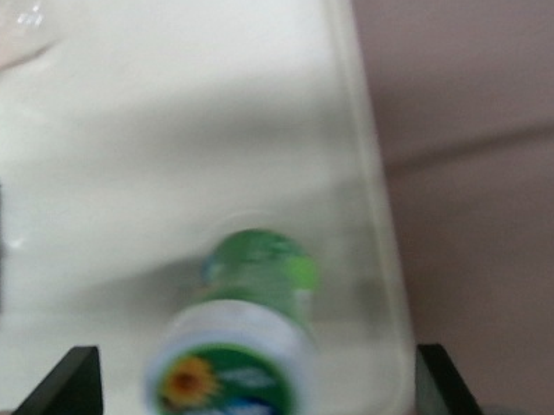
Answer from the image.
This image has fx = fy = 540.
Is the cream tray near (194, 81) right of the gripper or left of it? The answer is left.
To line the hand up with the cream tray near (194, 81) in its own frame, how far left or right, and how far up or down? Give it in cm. Shift 3.4 cm left and 7.9 cm up.
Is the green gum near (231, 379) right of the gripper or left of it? The answer is left.
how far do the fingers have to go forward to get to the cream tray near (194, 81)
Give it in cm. 7.9 cm or so.
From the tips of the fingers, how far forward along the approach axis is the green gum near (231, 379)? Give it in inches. I'd say 0.3 in.
